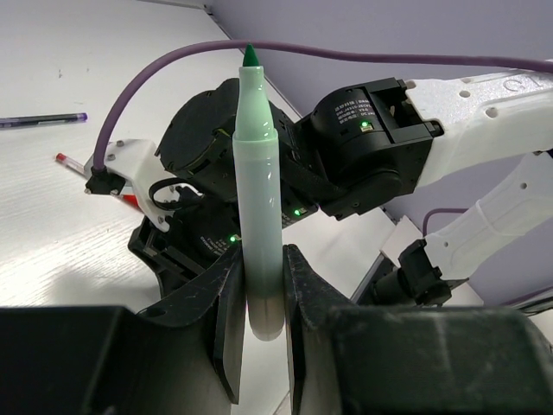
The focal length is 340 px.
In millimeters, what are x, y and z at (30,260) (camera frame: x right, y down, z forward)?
(-231, 45, 312)

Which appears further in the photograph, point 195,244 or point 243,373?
point 195,244

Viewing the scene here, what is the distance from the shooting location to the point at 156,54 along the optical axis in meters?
0.605

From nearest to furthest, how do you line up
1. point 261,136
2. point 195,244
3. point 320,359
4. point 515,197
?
1. point 320,359
2. point 261,136
3. point 195,244
4. point 515,197

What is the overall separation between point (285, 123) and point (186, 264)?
139 millimetres

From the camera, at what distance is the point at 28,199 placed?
0.340 meters

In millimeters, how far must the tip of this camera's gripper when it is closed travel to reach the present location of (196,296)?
65

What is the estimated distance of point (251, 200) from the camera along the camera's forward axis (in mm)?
105

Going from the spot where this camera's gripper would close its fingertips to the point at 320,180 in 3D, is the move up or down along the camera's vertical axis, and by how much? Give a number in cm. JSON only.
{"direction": "up", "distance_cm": 3.6}

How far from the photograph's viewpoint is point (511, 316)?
0.035 m

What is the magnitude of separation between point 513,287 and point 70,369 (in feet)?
2.934

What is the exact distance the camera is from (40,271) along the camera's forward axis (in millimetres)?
312

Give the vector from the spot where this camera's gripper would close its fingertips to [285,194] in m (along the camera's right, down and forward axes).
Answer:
(0.010, -0.029, 0.080)

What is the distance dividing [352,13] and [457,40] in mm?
218

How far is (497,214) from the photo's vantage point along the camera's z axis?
376 mm

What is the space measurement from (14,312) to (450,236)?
47.2 cm

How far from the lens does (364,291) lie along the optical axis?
1.855ft

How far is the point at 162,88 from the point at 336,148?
44.6 cm

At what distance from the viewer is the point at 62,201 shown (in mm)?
359

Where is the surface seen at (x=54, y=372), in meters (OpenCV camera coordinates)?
(-0.021, 0.015, 0.031)

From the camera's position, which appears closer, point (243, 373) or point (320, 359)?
point (320, 359)

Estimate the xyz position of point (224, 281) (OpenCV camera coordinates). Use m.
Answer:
(-0.016, 0.020, 0.098)

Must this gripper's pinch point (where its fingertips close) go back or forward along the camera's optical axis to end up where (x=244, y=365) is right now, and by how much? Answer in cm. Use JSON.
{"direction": "back", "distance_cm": 6.1}

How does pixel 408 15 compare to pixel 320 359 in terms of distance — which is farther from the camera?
pixel 408 15

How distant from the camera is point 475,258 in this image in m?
0.420

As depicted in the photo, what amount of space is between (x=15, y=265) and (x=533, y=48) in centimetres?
80.1

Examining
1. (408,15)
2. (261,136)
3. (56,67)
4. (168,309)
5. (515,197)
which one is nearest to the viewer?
(168,309)
